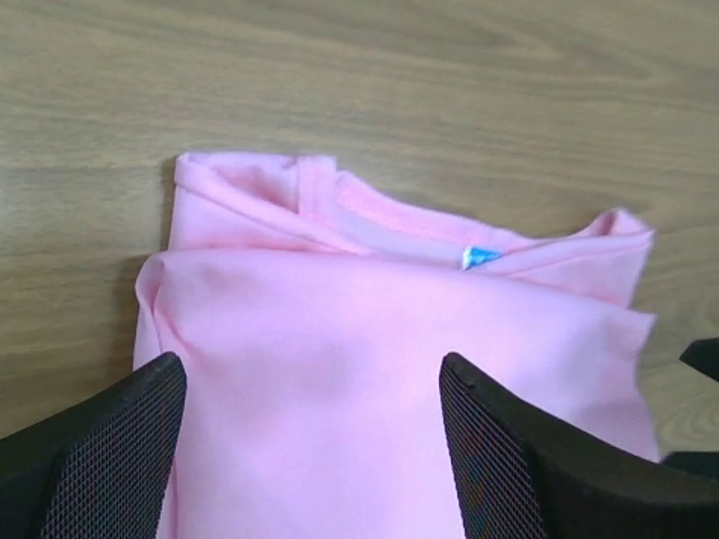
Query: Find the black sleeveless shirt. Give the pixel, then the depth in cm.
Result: There isn't a black sleeveless shirt in this view.
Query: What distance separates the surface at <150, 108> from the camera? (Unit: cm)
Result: The depth is 19.4 cm.
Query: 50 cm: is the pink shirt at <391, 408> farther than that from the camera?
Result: no
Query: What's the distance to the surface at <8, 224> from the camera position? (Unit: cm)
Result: About 17.2 cm.
